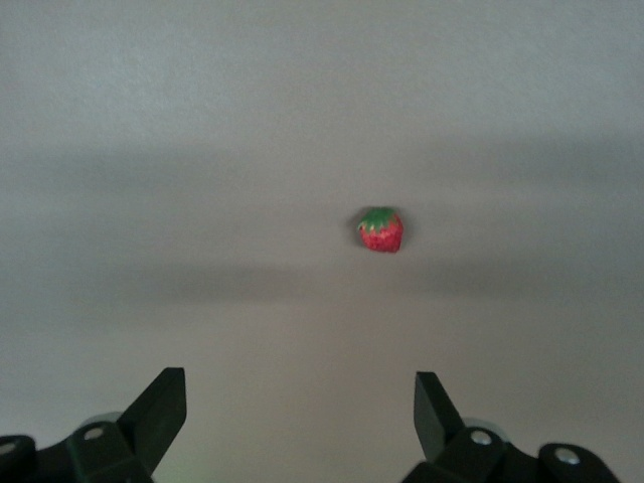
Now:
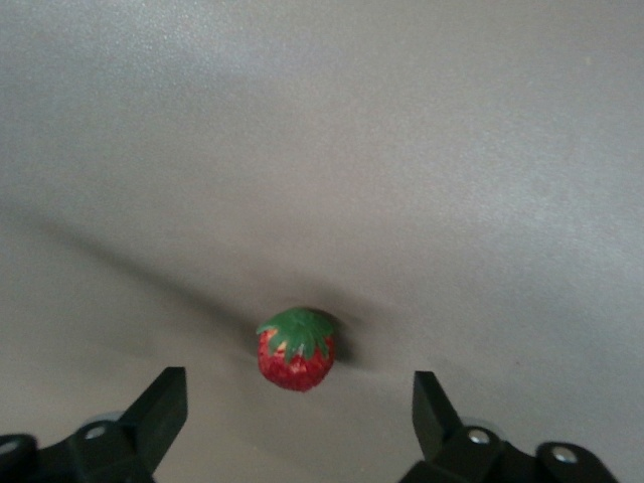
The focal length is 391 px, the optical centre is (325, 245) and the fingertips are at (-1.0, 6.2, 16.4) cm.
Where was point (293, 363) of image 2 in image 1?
[381, 233]
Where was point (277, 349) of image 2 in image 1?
[370, 230]
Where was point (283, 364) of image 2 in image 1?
[376, 236]
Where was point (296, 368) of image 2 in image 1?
[383, 234]
